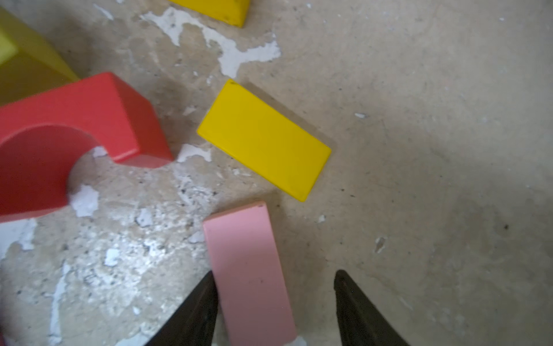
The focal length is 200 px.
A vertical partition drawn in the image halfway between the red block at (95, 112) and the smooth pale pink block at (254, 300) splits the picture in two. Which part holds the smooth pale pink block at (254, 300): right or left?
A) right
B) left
A)
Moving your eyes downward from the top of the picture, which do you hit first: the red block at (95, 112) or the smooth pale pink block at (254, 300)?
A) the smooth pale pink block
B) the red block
B)
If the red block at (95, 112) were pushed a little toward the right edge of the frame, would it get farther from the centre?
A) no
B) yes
A)
